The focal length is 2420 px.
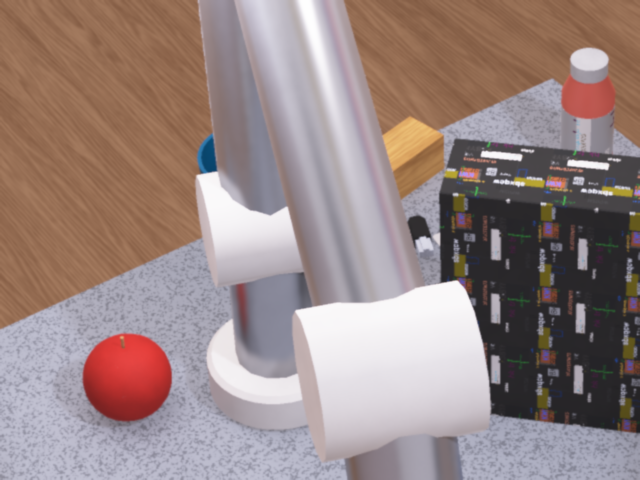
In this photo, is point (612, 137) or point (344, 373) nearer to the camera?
point (344, 373)

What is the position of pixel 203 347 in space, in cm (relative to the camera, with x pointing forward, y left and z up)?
(185.5, 8.9, -8.3)

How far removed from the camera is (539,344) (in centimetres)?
172.7

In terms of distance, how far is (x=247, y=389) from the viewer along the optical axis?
1.769 metres

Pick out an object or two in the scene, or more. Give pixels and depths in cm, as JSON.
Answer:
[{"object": "bottle", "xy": [588, 104], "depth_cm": 193.4}]

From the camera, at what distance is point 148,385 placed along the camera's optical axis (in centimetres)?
176.3

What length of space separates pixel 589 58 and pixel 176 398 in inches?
17.05

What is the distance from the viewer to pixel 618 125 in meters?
3.491

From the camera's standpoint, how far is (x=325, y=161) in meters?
1.301

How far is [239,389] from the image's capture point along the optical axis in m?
1.769

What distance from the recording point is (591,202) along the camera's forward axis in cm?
163.9

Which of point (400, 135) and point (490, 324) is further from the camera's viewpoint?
point (400, 135)

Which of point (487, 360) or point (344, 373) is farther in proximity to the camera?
point (487, 360)

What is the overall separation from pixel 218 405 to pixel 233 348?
0.144 feet

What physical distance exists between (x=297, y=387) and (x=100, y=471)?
0.156 m

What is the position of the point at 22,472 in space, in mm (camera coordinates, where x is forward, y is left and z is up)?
(1765, 217, -170)

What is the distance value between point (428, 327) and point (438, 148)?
0.760 metres

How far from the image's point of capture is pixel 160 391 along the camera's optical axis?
1.772 m
